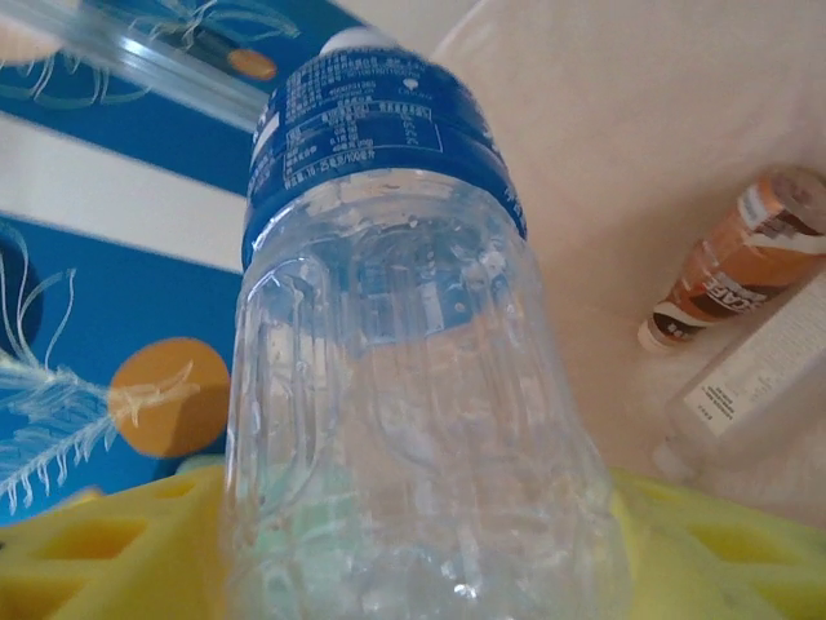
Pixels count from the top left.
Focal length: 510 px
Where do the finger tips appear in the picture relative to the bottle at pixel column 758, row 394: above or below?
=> The finger tips appear below the bottle at pixel column 758, row 394 in the picture.
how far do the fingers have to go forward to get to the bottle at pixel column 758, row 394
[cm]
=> 18.6 cm along the approach axis.
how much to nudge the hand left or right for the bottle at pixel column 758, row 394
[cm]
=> Approximately 21.1 cm to the right.
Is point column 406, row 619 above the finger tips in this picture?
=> No.
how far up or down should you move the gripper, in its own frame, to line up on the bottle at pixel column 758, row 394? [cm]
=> Move the gripper 11.3 cm down.
